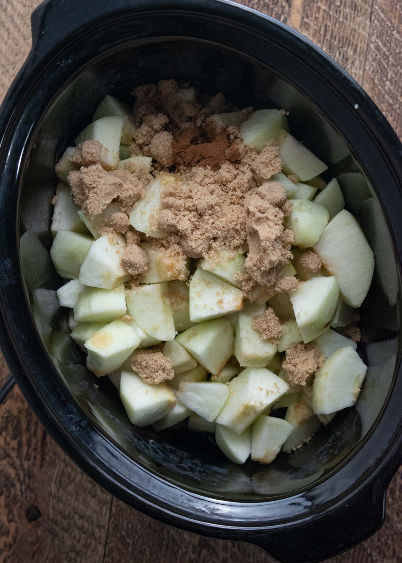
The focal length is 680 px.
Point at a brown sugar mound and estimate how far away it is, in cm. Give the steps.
Location: (302, 362)
Edges: (288, 378), (316, 346)
Span in the image = √((316 − 288)² + (378 − 346)²) = 43 px
Actual span ≈ 2.6 cm
Distance = focal length × actual span / span in the image = 680 × 2.6 / 43 = 41.1 cm
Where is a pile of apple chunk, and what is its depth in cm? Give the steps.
Location: (216, 304)
Edges: (56, 172), (352, 403)
Span in the image = √((352 − 56)² + (403 − 172)²) = 375 px
Actual span ≈ 22.8 cm
Distance = focal length × actual span / span in the image = 680 × 22.8 / 375 = 41.3 cm
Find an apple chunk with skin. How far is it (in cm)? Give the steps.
Location: (347, 256)
Edges: (336, 215), (359, 305)
Span in the image = √((359 − 336)² + (305 − 215)²) = 93 px
Actual span ≈ 5.6 cm
Distance = focal length × actual span / span in the image = 680 × 5.6 / 93 = 40.9 cm
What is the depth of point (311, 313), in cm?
39.5
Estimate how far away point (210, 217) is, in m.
0.402
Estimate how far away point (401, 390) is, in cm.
38.3
